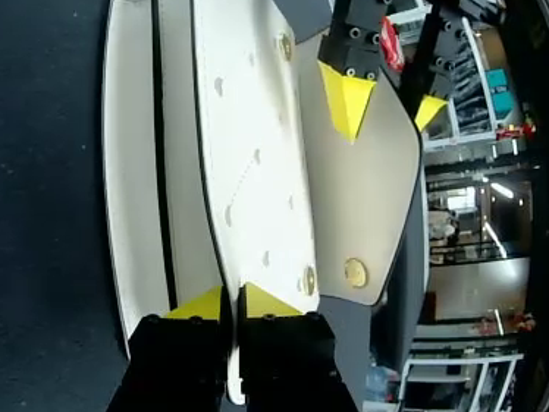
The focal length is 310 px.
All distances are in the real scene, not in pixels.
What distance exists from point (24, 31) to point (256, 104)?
11.0 centimetres

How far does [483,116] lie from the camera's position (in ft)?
6.70

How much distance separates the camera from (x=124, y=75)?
12.7cm

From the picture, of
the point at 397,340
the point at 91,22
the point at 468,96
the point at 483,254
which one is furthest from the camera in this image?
the point at 483,254

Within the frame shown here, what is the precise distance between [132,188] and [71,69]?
0.206 feet

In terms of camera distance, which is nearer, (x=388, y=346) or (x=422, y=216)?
(x=388, y=346)

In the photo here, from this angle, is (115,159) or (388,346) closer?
(115,159)

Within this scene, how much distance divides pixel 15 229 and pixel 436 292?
4.95m

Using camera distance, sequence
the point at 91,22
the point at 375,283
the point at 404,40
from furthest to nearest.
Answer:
the point at 404,40 > the point at 375,283 > the point at 91,22

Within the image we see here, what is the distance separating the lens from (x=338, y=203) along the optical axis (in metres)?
0.19

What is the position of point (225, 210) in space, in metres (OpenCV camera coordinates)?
(-0.017, 0.002, 0.106)

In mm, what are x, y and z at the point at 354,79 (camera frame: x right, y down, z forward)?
(40, -59, 137)

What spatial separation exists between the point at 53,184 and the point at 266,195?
0.09m

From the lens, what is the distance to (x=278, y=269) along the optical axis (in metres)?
0.14

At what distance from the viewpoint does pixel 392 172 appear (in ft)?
0.54

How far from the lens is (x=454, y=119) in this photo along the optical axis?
7.155 ft

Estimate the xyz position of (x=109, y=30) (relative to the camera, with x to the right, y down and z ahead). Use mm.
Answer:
(-79, -86, 118)

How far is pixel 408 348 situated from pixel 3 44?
1332 millimetres

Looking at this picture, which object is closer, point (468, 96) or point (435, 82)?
point (435, 82)

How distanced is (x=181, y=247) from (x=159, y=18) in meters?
0.12

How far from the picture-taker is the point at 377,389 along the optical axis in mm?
2579

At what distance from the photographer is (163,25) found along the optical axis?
133mm

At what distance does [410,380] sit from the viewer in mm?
2614
